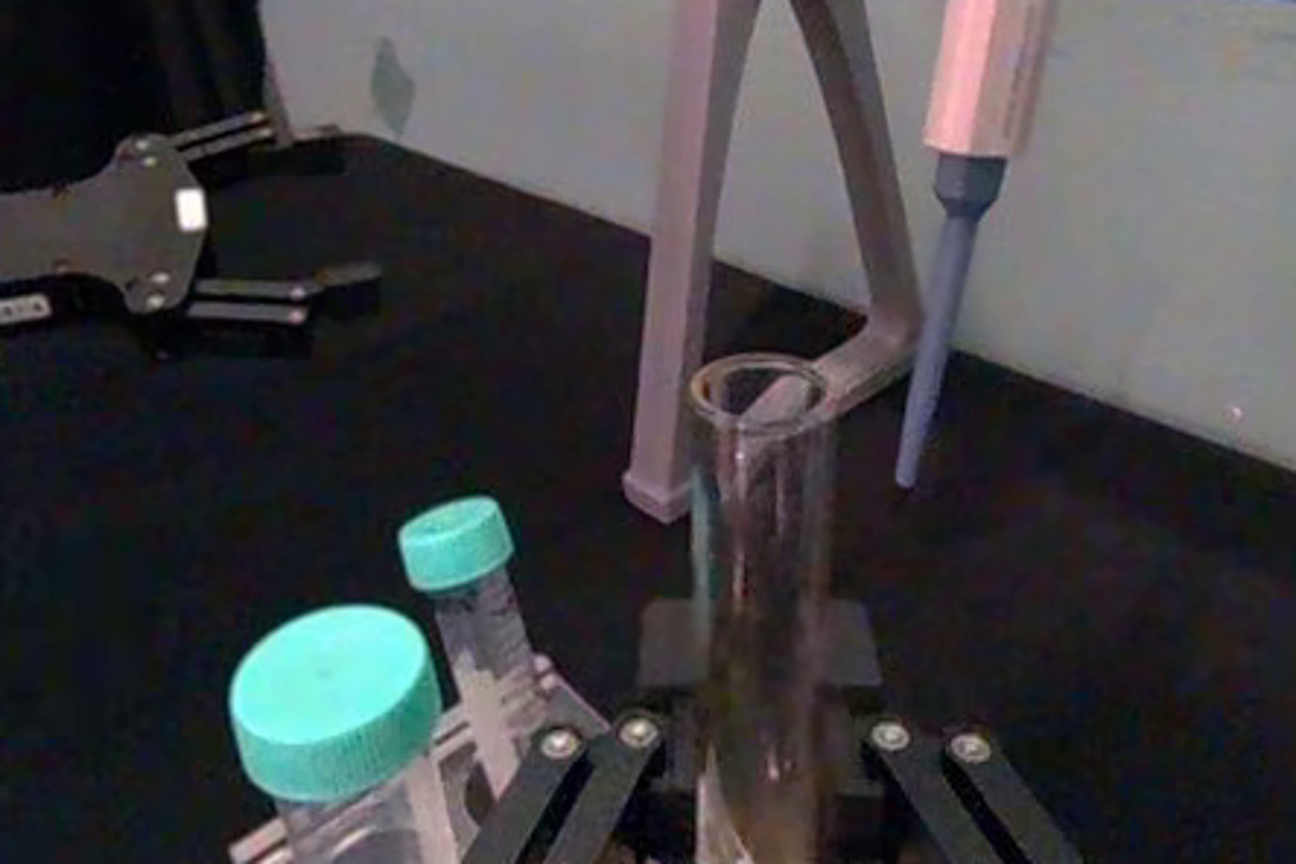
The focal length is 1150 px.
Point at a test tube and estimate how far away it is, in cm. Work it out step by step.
Location: (777, 769)
Edges: (697, 614), (822, 611)
Size in the image = sqrt((822 - 697)^2 + (614 - 611)^2) = 125 px
Real size: about 1.5 cm
Distance from the camera = focal length * real size / size in the image = 1150 * 1.5 / 125 = 13.8 cm
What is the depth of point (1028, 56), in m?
0.283
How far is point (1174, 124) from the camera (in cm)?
41.8
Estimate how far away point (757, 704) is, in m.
0.140
